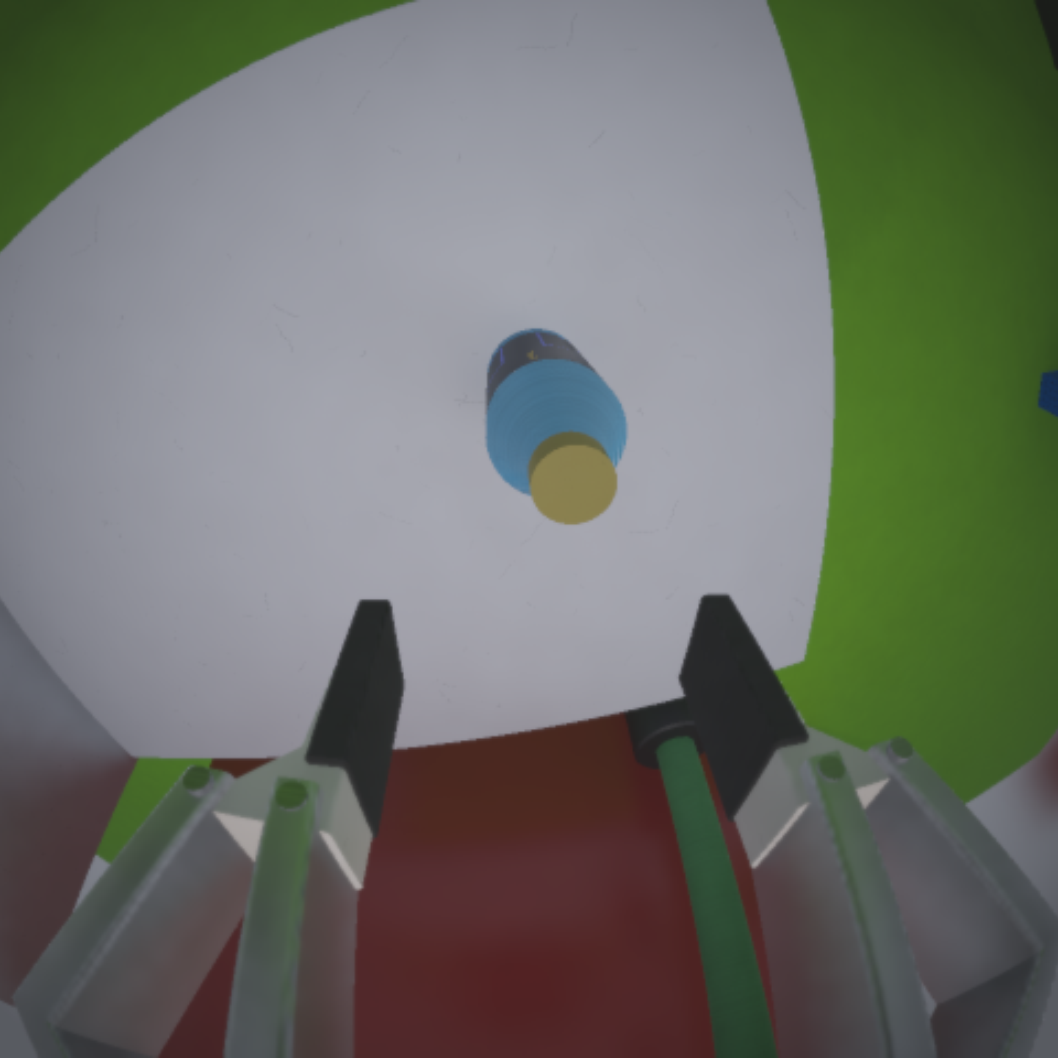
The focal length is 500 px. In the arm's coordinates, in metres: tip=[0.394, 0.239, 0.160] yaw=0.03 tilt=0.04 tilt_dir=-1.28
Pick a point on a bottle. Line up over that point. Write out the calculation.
Bottle: at (547, 413)
Where the gripper would land: (522, 459)
Gap right in the picture ≈ 0.010 m
Gap up in the picture ≈ 0.017 m
Picture right, in the arm's axes = (cos(yaw), sin(yaw)) = (cos(0.03), sin(0.03)) = (1.000, 0.030)
Picture up, in the arm's axes = (-sin(yaw), cos(yaw)) = (-0.030, 1.000)
Move = gap right * picture right + gap up * picture up = 0.010 * (1.000, 0.030) + 0.017 * (-0.030, 1.000) = (0.009, 0.017) m
New position = tip + move = (0.394, 0.239) + (0.009, 0.017) = (0.403, 0.256) m
Length of the move = sqrt(0.009^2 + 0.017^2) = 0.019 m
Lined up before moving (within 0.02 m)? 0.019 < 0.02, so yes
